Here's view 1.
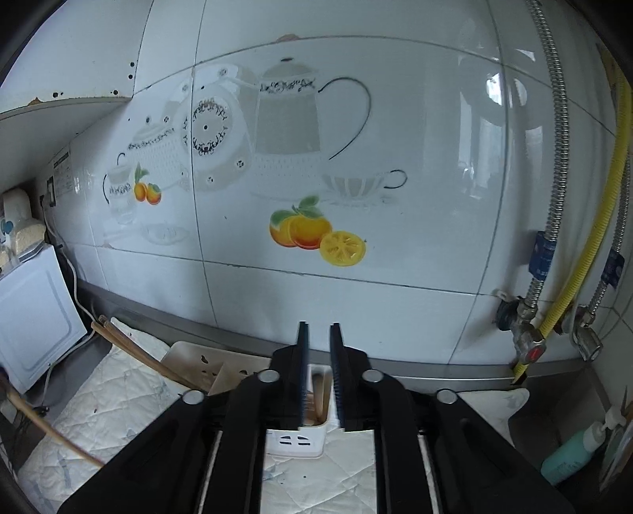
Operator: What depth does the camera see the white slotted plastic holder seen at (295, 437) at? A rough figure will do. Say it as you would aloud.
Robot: Twenty-three centimetres.
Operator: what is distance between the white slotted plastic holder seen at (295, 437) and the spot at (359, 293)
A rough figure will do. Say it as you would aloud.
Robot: Eighteen centimetres.
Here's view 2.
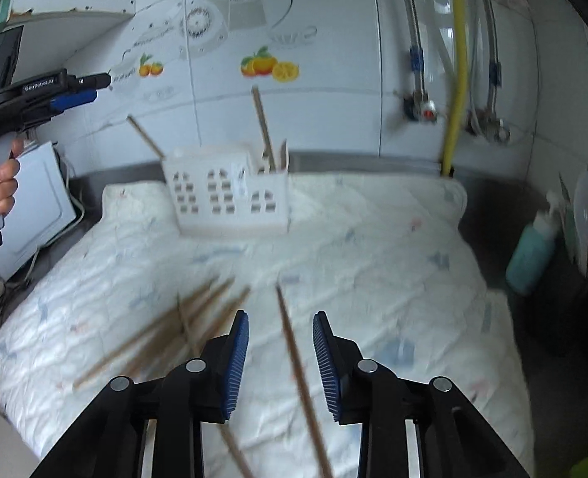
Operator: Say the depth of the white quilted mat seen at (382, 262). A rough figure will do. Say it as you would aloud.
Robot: Thirty-four centimetres.
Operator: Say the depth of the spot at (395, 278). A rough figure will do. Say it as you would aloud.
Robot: Thirty-one centimetres.
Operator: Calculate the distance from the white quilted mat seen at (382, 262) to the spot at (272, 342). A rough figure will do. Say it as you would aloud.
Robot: Nineteen centimetres.
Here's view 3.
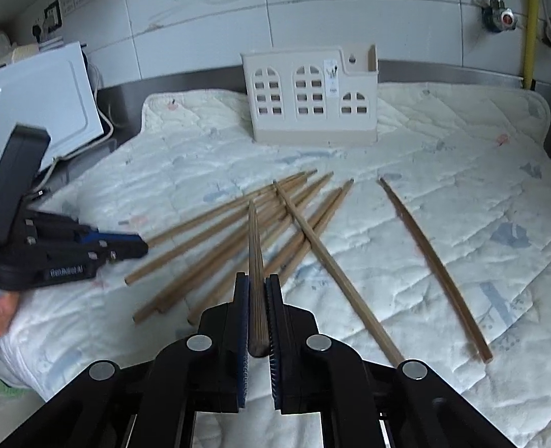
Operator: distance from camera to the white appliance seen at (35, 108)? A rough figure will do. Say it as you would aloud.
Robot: Forty-seven centimetres.
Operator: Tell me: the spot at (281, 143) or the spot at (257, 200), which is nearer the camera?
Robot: The spot at (257, 200).
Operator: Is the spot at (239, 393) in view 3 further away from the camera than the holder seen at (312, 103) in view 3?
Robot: No.
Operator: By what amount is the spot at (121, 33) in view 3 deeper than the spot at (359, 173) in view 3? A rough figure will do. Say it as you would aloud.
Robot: Twenty centimetres.
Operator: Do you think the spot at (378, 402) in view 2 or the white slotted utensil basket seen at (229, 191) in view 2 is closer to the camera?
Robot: The spot at (378, 402) in view 2.
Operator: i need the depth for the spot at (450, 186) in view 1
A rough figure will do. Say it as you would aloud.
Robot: Nineteen centimetres.
